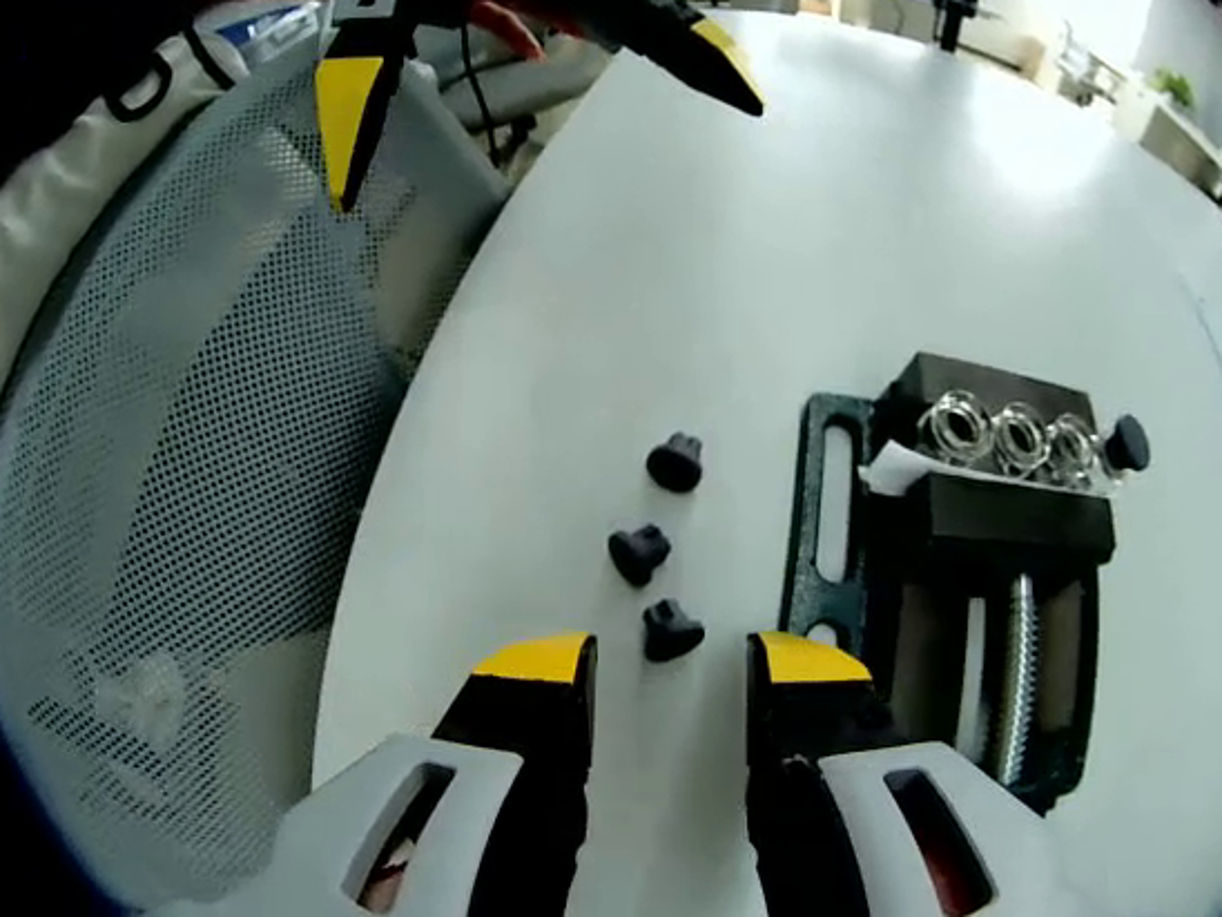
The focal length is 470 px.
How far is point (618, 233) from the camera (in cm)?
22.6
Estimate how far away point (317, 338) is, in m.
0.184
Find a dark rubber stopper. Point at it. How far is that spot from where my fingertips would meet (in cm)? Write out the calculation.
Where the fingertips would meet: at (670, 632), depth ≈ 12.5 cm
Dark rubber stopper: at (641, 549), depth ≈ 13.8 cm
Ahead = object depth - fingertip depth = 13.8 - 12.5 = 1.3 cm
Right of the fingertips ≈ -0.9 cm
Down from the fingertips ≈ -2.1 cm
Straight-line distance = sqrt(ahead^2 + right^2 + down^2) = sqrt(1.3^2 + (-0.9)^2 + (-2.1)^2) = 2.6 cm
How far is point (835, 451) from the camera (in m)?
0.162
